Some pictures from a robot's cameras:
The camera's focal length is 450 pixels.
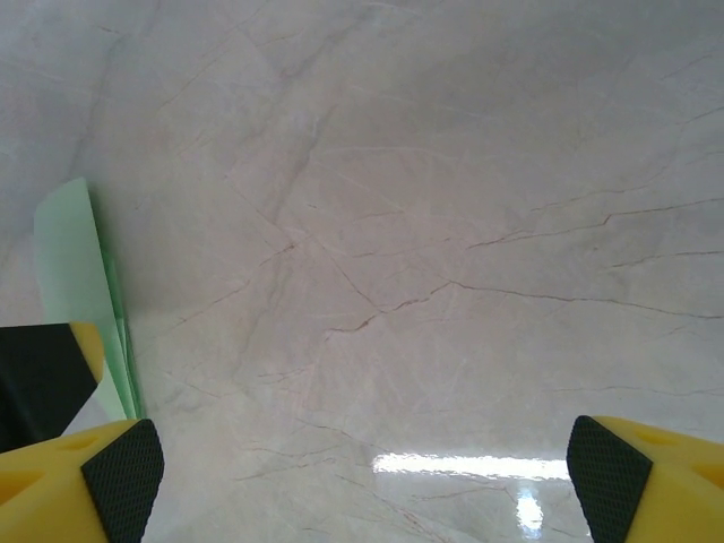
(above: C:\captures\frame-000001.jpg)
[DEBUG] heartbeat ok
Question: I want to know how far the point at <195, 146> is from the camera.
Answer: about 25.1 centimetres

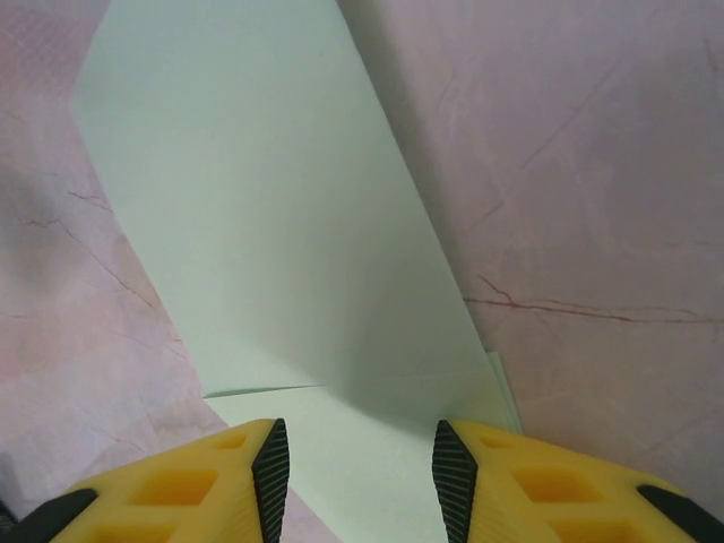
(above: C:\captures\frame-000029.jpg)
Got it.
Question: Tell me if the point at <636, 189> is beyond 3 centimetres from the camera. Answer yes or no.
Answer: yes

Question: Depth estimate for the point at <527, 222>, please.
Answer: about 7.3 centimetres

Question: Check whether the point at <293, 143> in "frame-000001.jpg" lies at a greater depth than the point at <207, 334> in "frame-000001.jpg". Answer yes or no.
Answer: no

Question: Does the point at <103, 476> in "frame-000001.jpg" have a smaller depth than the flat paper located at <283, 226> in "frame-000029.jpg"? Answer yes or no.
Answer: yes

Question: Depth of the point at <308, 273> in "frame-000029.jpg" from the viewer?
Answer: about 10.2 centimetres

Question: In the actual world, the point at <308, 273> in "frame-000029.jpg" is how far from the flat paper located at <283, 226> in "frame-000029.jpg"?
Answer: about 1.2 centimetres

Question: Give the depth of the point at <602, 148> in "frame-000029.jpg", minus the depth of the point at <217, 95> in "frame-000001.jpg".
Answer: -17.4 centimetres

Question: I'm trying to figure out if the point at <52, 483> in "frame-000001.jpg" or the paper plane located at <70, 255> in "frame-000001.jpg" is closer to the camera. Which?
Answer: the point at <52, 483> in "frame-000001.jpg"

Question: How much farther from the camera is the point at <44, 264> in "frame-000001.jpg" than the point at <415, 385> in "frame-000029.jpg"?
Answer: 25.8 centimetres

